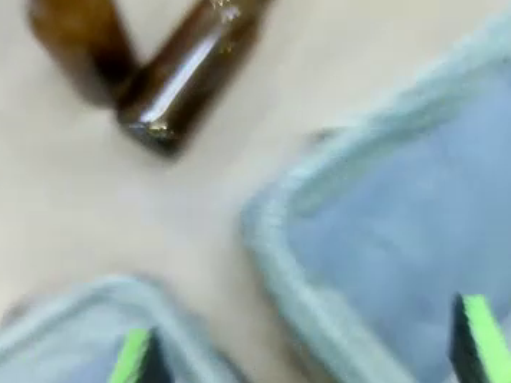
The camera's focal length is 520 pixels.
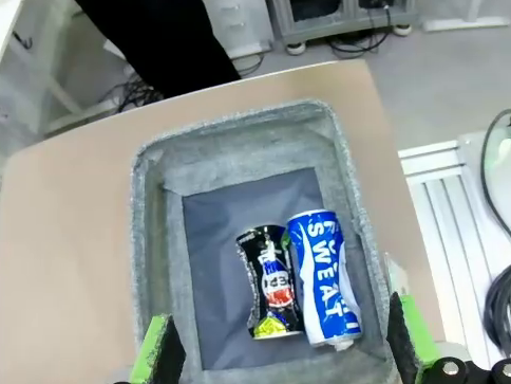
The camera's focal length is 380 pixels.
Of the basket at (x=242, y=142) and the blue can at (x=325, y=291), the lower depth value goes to the blue can.
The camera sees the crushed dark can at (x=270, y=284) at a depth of 347 millimetres.
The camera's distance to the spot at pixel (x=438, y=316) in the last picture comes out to 344 millimetres.
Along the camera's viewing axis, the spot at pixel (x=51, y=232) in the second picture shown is 485 millimetres out.
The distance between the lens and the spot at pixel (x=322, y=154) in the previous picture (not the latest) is 240 millimetres.
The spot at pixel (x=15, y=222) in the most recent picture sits 509 millimetres from the camera.
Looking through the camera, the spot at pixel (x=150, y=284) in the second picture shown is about 364 millimetres away.
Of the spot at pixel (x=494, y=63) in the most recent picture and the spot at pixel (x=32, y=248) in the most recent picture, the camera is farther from the spot at pixel (x=494, y=63) in the most recent picture.
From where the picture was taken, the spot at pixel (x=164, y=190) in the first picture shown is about 358 millimetres away.
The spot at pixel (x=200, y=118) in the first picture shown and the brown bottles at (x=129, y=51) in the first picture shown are 64 millimetres apart.
